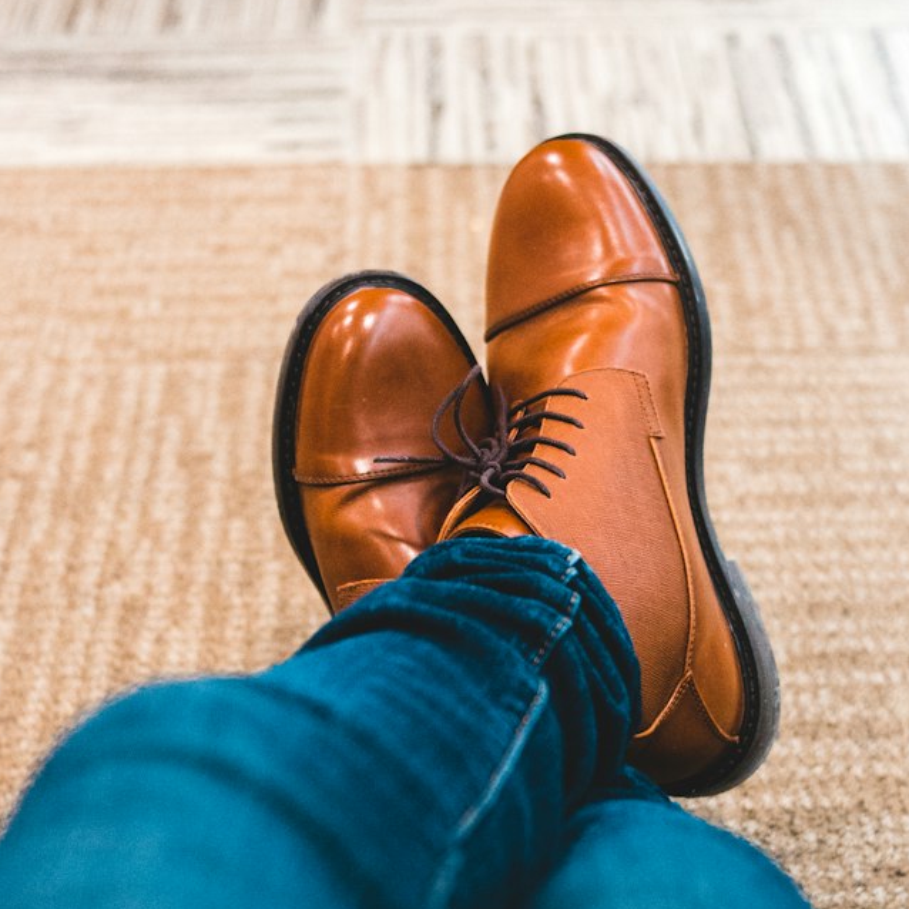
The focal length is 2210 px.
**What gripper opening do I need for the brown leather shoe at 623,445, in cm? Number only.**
11.2

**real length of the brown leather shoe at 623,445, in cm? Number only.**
27.7

